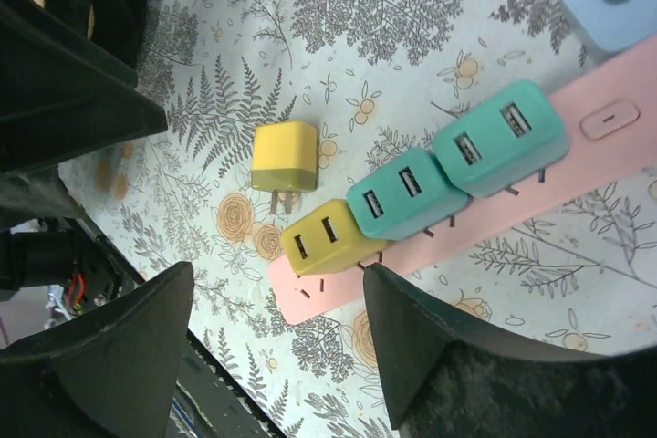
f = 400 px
Is the gripper situated to the left of the yellow plug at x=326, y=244? (yes/no) Yes
Pick the yellow plug as your reference: is the pink power strip to the left or to the right in the frame? right
Looking at the picture, is the pink power strip down or up from the yellow plug? Just say which. up
